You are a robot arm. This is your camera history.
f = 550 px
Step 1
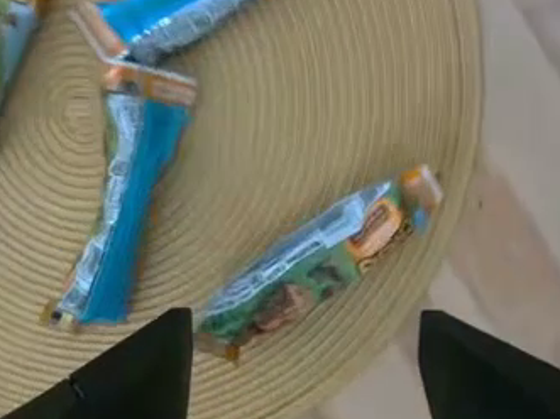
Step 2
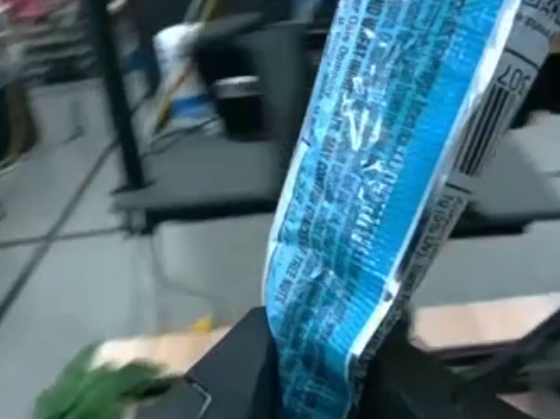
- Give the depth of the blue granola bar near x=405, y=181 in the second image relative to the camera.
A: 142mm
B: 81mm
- B
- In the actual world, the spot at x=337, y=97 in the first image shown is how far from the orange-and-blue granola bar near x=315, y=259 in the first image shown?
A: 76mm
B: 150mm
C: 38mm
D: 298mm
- A
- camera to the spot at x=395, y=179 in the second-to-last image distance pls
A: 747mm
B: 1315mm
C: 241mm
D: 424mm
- C
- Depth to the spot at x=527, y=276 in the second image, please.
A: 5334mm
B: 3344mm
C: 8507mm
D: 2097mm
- D
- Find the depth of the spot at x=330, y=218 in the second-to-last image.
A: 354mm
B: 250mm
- B
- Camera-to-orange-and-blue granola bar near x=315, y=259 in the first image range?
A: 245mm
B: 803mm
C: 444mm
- A
